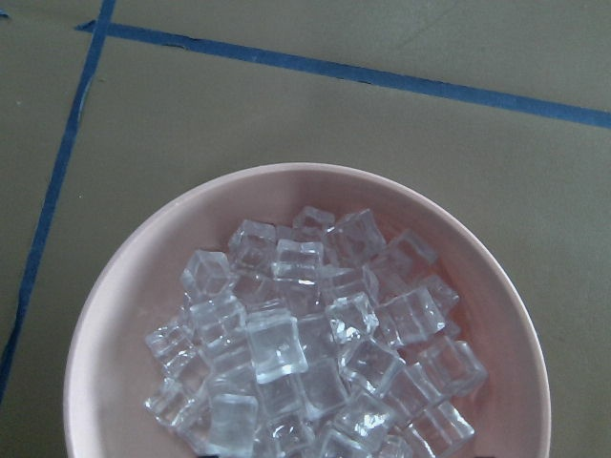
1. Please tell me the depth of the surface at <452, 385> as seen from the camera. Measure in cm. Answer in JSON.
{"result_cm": 21.7}
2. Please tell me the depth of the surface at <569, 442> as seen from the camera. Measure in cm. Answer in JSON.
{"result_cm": 26.3}
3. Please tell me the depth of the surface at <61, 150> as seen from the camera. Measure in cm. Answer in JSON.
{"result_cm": 30.9}
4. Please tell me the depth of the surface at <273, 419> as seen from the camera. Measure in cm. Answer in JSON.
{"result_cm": 21.8}
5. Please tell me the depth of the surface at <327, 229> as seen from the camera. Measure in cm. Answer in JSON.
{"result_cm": 23.1}
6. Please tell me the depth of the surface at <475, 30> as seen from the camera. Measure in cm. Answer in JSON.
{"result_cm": 29.1}
